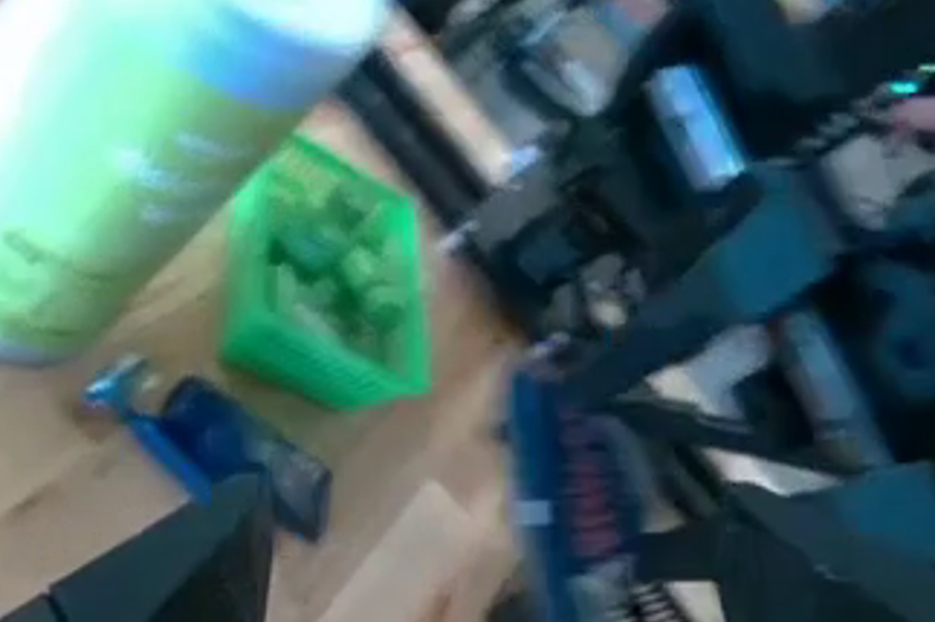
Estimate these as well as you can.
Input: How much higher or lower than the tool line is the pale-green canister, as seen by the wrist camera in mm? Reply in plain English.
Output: From the hand camera's perspective, the pale-green canister is offset from the gripper centerline by 33 millimetres up.
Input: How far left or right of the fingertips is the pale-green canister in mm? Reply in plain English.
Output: The lateral shift required before the jaws line up with the pale-green canister is 99 millimetres left.
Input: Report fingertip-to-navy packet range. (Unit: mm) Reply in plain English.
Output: From the fingertips, the distance to the navy packet comes to 351 millimetres.
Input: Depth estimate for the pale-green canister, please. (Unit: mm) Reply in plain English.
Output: The range from the camera to the pale-green canister is 304 millimetres.
